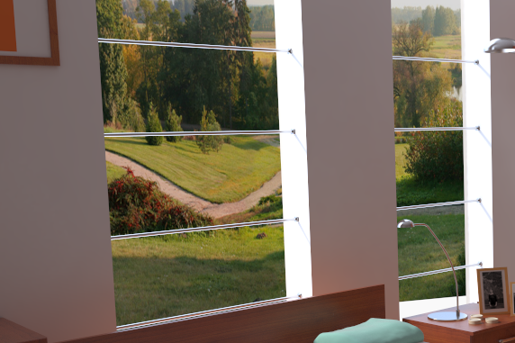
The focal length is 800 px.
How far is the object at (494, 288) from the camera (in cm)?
328.8
